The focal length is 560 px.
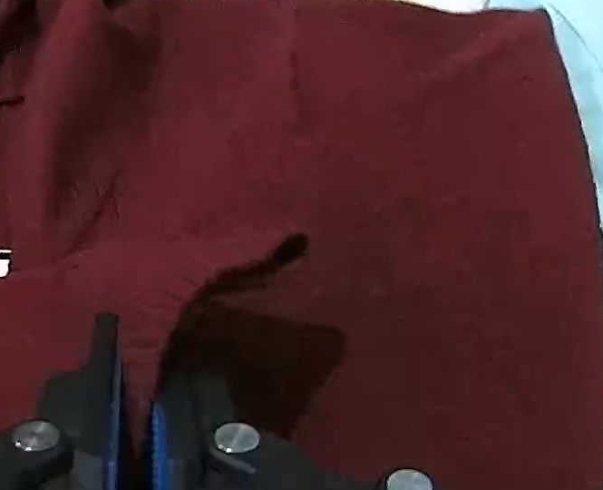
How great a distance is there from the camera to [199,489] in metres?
0.076

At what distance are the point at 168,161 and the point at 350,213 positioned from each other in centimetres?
8.4

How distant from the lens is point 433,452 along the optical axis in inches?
5.46

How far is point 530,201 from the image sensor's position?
0.489ft

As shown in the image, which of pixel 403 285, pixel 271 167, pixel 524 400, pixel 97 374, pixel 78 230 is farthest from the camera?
pixel 78 230

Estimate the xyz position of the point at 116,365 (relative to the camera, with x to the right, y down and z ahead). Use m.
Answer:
(-0.033, 0.023, 0.098)

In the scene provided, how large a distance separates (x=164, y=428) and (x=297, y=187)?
10.6 centimetres

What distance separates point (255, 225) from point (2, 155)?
146mm

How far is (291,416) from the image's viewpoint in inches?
6.01

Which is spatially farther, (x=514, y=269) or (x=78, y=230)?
(x=78, y=230)

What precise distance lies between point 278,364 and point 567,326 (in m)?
0.082

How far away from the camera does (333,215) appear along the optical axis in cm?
16.9

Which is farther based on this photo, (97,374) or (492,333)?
(492,333)

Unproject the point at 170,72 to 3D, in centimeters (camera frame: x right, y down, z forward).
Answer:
(-5.3, -7.2, 22.0)

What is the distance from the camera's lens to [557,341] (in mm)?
137

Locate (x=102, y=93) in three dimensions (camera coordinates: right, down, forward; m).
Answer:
(-0.084, -0.066, 0.223)

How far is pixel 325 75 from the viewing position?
0.608 feet

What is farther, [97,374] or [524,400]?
[524,400]

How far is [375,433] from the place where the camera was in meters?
0.145

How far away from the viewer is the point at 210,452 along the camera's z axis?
8.0 cm

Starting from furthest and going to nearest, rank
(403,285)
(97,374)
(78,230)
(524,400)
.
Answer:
1. (78,230)
2. (403,285)
3. (524,400)
4. (97,374)

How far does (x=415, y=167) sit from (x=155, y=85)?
121 millimetres

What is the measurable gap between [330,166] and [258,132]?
0.106ft
